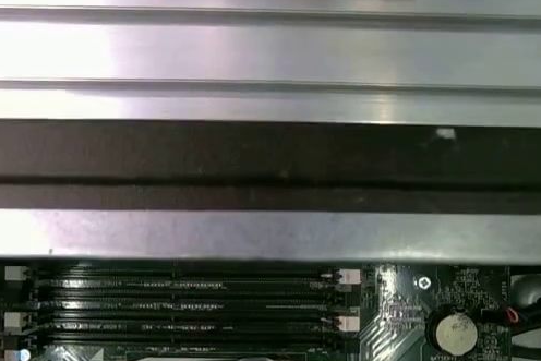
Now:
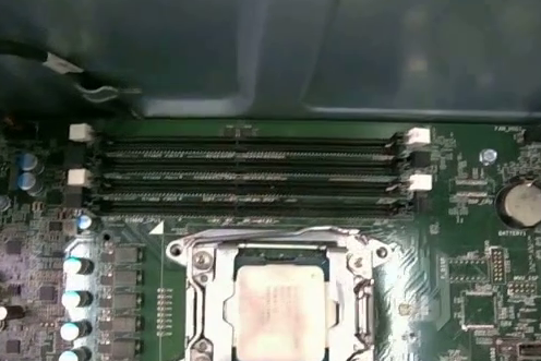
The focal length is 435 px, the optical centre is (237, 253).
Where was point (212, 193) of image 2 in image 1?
[150, 321]
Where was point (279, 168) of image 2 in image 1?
[216, 298]
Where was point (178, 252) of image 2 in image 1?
out of view
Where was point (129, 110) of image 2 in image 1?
hidden
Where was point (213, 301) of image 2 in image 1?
out of view
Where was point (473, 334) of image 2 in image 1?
out of view
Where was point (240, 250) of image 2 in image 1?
out of view
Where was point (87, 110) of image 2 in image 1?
hidden
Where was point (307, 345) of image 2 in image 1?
out of view
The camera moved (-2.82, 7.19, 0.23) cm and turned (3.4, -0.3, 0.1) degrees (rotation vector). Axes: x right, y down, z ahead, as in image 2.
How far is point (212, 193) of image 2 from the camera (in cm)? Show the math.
In image 1: (150, 321)
Lens distortion: small
Without the rotation = (150, 321) rotated by (-3.4, 0.3, -0.1) degrees = (152, 348)
Disparity in y = 348 - 193 = 155 px
Pixels from centre = 348 - 253 = 95 px
Depth = (focal length · move down - pixels from centre · move ahead) / disparity = (435 · 7.19 - 95 · 0.23) / 155 = (3127.65 - 21.85) / 155 = 3105.8 / 155 = 20.0 cm
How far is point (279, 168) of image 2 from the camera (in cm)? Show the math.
In image 1: (216, 298)
Lens distortion: small
Without the rotation = (216, 298) rotated by (-3.4, 0.3, -0.1) degrees = (218, 324)
Disparity in y = 324 - 168 = 156 px
Pixels from centre = 324 - 253 = 71 px
Depth = (focal length · move down - pixels from centre · move ahead) / disparity = (435 · 7.19 - 71 · 0.23) / 156 = (3127.65 - 16.33) / 156 = 3111.32 / 156 = 19.9 cm
